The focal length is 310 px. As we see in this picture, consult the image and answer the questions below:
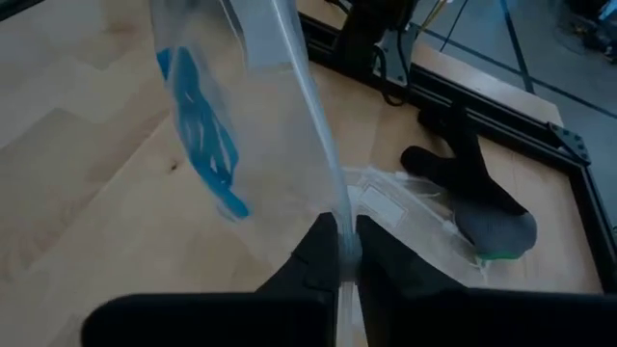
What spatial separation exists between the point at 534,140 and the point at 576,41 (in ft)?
12.22

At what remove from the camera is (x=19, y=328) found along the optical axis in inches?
7.72

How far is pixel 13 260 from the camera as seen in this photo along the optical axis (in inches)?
8.44

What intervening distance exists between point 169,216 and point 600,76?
3.71m

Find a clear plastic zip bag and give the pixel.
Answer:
(261, 155)

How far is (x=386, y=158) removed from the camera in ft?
1.22

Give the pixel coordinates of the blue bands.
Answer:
(203, 126)

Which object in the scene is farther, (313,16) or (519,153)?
(313,16)

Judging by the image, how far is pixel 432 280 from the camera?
0.06 m

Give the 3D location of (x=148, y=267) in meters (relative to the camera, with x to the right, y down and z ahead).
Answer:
(-0.123, 0.071, 0.235)

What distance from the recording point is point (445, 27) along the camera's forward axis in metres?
2.49

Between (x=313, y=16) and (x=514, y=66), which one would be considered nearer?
(x=313, y=16)

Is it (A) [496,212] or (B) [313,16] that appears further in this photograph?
(B) [313,16]

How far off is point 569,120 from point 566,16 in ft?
6.89

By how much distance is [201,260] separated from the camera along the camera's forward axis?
0.816ft

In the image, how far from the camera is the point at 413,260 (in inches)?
2.76

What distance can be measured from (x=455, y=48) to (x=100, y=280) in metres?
2.60

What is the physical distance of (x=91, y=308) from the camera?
0.693 ft

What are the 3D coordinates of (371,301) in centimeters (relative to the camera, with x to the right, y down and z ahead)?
(1.5, 3.1, 7.7)
